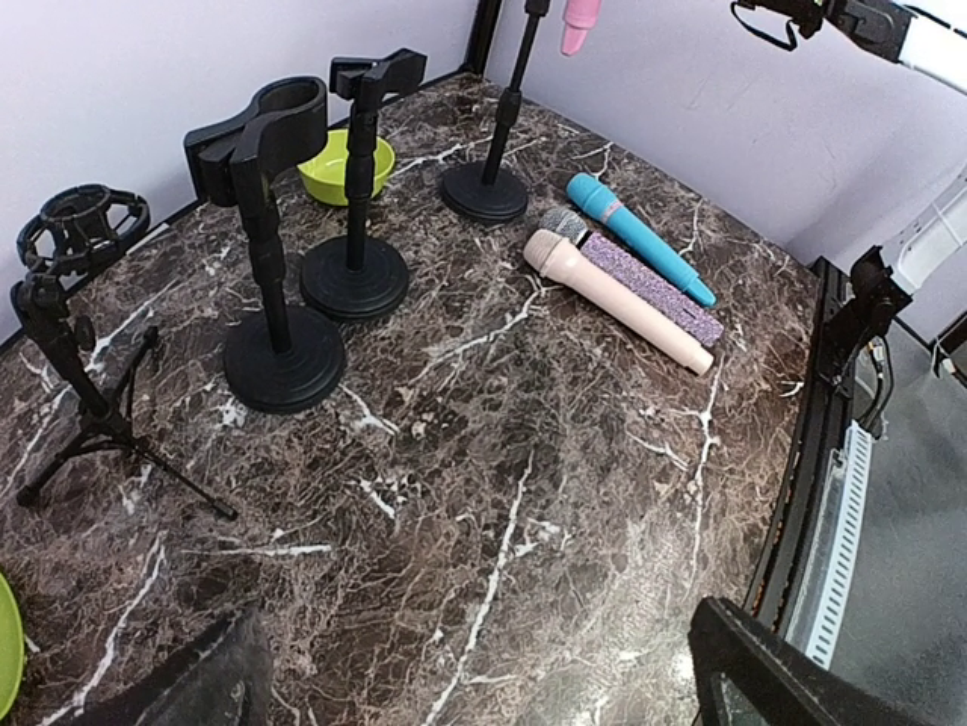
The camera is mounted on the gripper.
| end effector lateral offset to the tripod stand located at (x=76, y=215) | 24.5 cm to the left |
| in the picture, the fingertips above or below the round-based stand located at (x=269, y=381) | below |
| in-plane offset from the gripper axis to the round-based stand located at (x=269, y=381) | 17.1 cm to the left / 9.1 cm down |
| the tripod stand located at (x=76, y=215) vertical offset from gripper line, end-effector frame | 7.1 cm up |
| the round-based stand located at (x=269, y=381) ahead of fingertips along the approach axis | 30.4 cm |
